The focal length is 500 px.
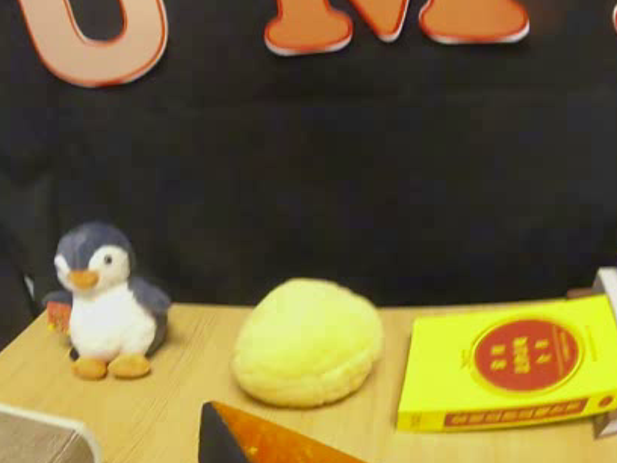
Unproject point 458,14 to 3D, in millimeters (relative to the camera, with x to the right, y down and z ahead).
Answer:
(224, -292, 561)

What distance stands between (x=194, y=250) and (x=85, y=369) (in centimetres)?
32.1

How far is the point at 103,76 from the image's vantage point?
27.42 inches

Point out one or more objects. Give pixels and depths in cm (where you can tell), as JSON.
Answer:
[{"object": "round yellow cushion", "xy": [309, 341], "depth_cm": 50.8}, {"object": "plush penguin", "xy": [108, 298], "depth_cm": 57.3}, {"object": "yellow book", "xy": [514, 362]}]

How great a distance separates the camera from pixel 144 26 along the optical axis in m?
0.645

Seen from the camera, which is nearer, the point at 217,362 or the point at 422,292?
the point at 217,362

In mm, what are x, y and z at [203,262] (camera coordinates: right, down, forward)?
(-178, 61, 834)

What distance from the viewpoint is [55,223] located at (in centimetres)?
88.1

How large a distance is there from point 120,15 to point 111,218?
412 mm

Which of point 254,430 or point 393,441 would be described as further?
point 393,441

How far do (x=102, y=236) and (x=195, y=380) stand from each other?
239 millimetres

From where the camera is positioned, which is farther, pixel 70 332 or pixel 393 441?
pixel 70 332

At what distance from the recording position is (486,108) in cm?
62.3

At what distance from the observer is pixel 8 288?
90.3 cm

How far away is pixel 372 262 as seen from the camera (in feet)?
2.514

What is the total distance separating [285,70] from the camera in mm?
649

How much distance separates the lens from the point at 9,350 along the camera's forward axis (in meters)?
0.627

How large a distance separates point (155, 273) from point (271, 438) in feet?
2.585
